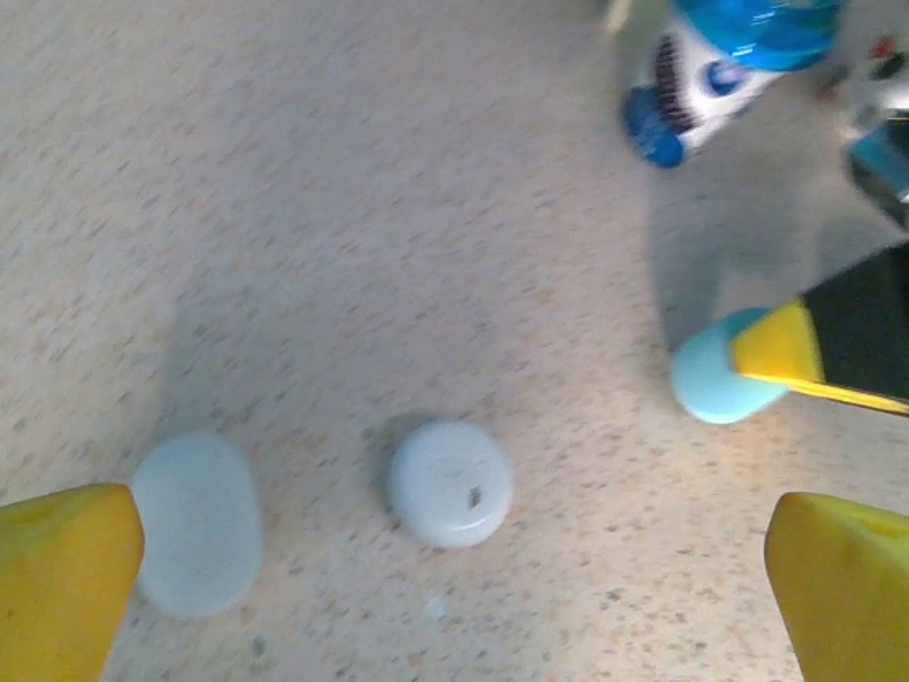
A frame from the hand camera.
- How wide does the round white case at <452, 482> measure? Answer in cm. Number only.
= 5.0
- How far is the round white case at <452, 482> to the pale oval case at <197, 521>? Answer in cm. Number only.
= 9.0
